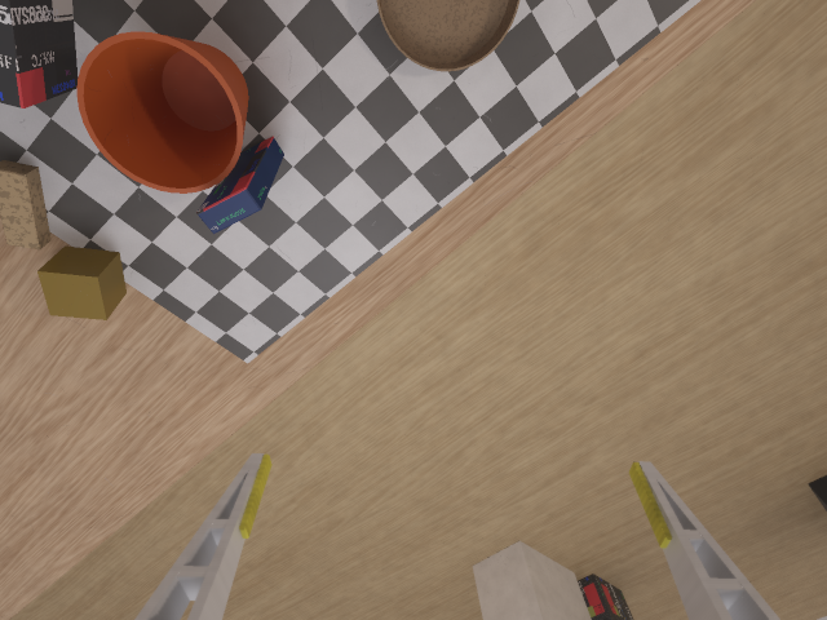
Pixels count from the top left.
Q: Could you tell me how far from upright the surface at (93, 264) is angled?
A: about 0°
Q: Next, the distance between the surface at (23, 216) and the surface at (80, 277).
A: about 2.2 inches
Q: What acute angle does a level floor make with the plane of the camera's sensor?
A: about 35°
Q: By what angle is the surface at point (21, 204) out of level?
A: about 0°
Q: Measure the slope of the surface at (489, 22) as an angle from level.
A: about 0°
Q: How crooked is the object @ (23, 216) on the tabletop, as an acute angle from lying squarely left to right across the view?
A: about 75°
